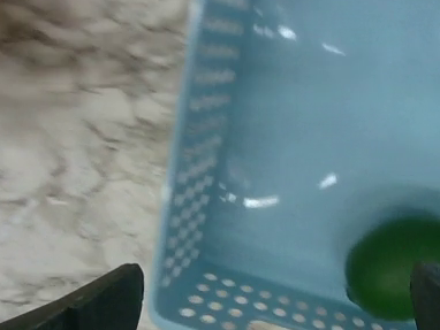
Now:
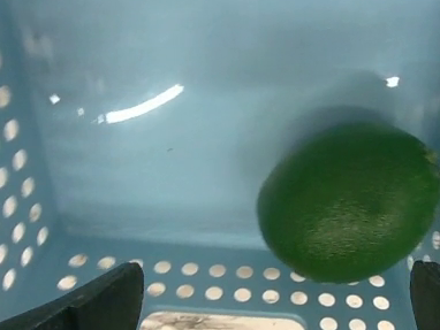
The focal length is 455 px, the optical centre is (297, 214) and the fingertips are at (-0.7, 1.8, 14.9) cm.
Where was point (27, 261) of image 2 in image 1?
[185, 265]
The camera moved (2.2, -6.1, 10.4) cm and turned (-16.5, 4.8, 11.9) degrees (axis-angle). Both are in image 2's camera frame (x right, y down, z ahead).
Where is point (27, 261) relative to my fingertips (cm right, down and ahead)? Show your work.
Same point in image 1: (185, 265)
Lens distortion: small
Without the rotation = (185, 265) rotated by (16.5, -4.8, -11.9) degrees = (143, 160)
Shift in x = 143 - 27 = 116 px
Pixels from centre = 143 - 297 = -154 px
Depth = (focal length * move right - pixels from centre * move ahead) / shift = (455 * 2.2 - (-154) * 10.4) / 116 = (1001 - (-1601.6)) / 116 = 2602.6 / 116 = 22.4 cm
Right of the camera ~ -13.5 cm
Down from the camera ~ 2.3 cm
Offset = (right, down, depth) - fingertips = (-13.5, 2.3, 22.4) - (-0.7, 1.8, 14.9) = (-12.8, 0.5, 7.5) cm
Between the fingers? no
